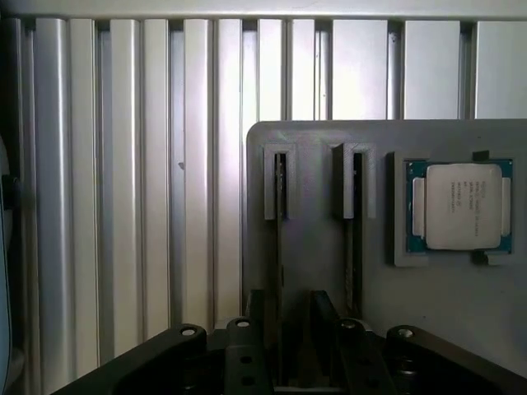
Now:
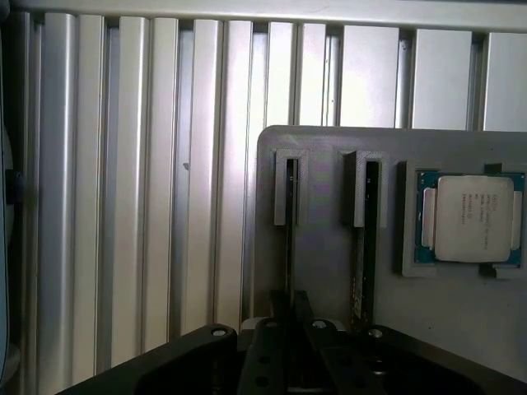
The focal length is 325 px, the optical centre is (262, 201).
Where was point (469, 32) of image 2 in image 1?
[457, 22]
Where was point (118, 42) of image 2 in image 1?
[109, 45]
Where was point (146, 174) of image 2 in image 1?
[142, 175]
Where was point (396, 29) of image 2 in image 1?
[384, 21]
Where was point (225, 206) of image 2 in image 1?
[221, 203]
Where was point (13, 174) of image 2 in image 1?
[10, 179]
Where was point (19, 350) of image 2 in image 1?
[22, 353]
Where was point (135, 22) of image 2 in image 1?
[125, 24]
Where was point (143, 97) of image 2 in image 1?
[136, 99]
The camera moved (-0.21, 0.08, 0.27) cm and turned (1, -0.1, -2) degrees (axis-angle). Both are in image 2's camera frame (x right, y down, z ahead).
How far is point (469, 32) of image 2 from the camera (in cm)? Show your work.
In image 1: (457, 22)
Lens distortion: small
Without the rotation = (457, 22) rotated by (-1, 0.1, 2) degrees = (462, 36)
Disparity in x = 462 - 469 = -7 px, too small to triangulate
Depth ≈ 17.4 cm
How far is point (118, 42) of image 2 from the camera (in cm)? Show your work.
In image 1: (109, 45)
Lens distortion: small
Without the rotation = (109, 45) rotated by (-1, 0.1, 2) degrees = (116, 47)
Disparity in y = 47 - 42 = 5 px, too small to triangulate
Depth ≈ 17.8 cm
